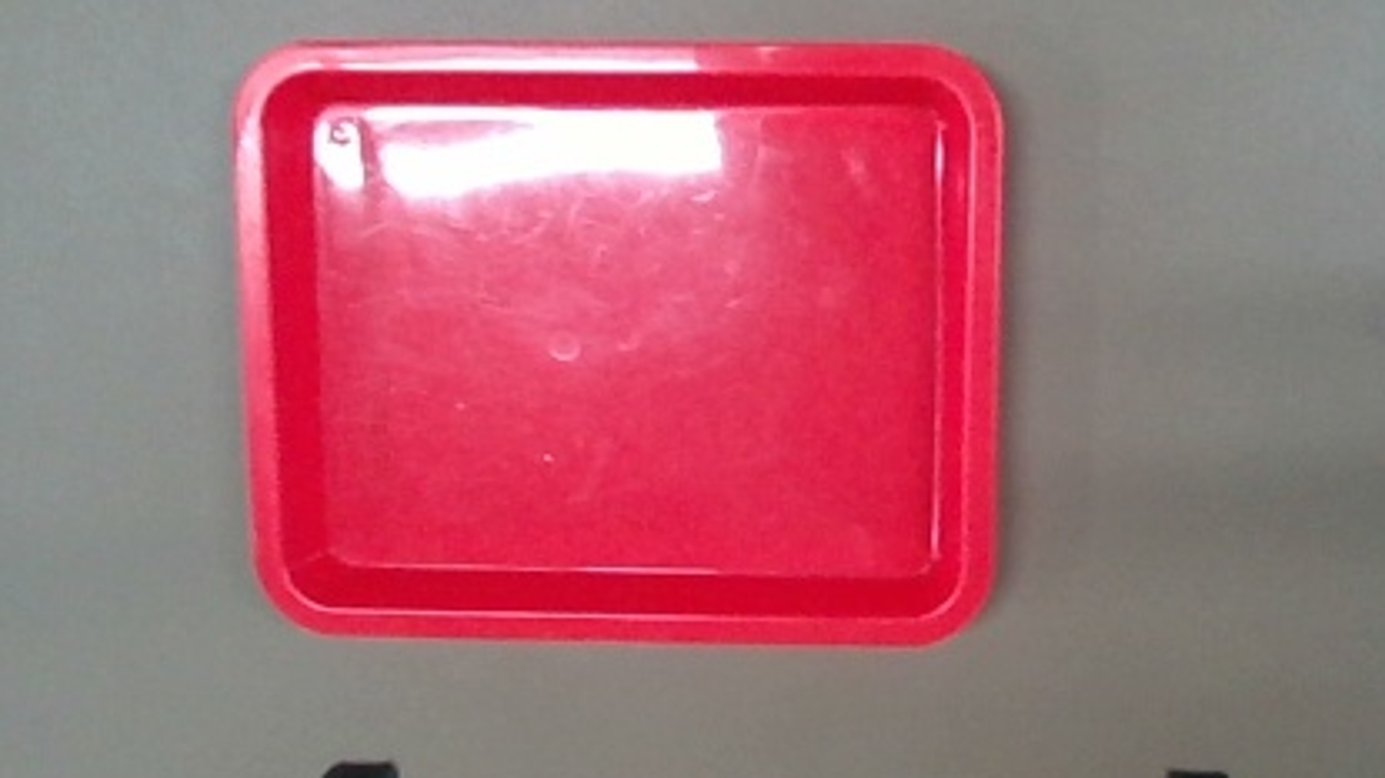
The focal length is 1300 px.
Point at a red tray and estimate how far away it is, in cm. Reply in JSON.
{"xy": [622, 325], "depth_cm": 59.2}
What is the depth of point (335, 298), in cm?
59.2
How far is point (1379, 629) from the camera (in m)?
0.609
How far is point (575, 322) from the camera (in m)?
0.592
